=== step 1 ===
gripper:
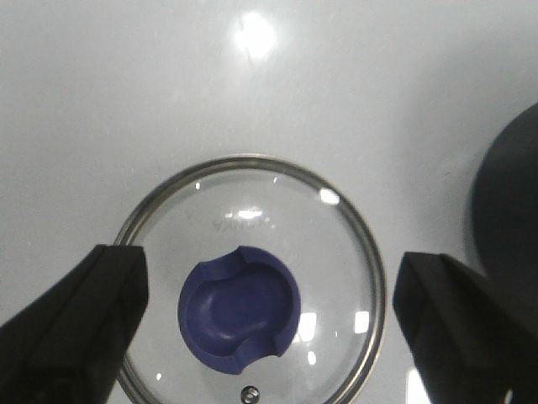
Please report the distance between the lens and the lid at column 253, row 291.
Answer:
20.9 centimetres
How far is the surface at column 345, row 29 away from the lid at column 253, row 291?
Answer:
18.5 centimetres
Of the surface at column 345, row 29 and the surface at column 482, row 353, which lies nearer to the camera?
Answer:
the surface at column 482, row 353
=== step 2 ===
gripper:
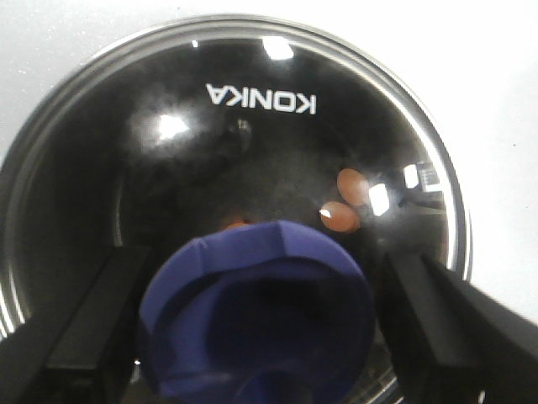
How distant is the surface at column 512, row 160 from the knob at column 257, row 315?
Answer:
22.4 centimetres
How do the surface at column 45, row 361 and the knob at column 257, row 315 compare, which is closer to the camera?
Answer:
the surface at column 45, row 361
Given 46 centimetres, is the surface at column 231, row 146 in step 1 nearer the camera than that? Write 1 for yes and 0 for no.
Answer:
1
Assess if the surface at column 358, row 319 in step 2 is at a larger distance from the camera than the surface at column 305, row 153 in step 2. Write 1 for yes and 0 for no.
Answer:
0
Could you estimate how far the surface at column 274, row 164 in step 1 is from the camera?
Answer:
26.9 centimetres
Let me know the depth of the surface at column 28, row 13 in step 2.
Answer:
21.8 centimetres
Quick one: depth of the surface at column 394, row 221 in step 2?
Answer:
20.5 centimetres
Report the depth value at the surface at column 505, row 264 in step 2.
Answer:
26.0 centimetres
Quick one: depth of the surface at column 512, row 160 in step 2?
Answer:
25.2 centimetres
